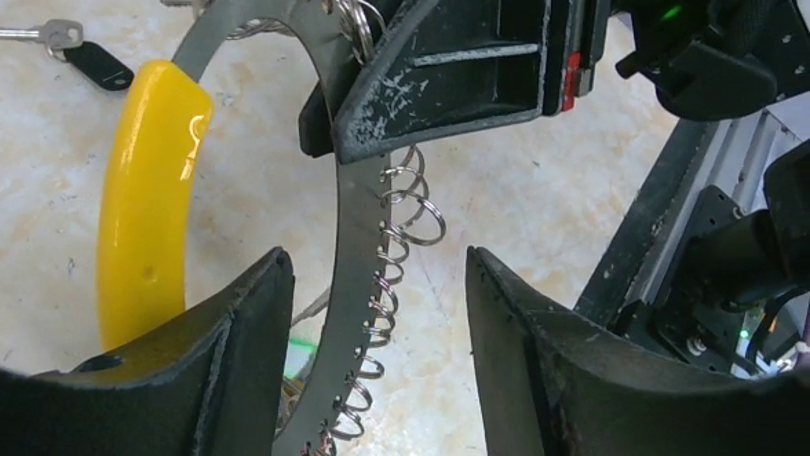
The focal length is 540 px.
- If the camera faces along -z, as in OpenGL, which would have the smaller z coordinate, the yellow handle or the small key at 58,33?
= the small key
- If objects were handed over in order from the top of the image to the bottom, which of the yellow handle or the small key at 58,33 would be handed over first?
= the small key
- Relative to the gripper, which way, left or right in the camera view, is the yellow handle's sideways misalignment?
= left
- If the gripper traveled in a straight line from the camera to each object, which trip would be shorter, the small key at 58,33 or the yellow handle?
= the yellow handle
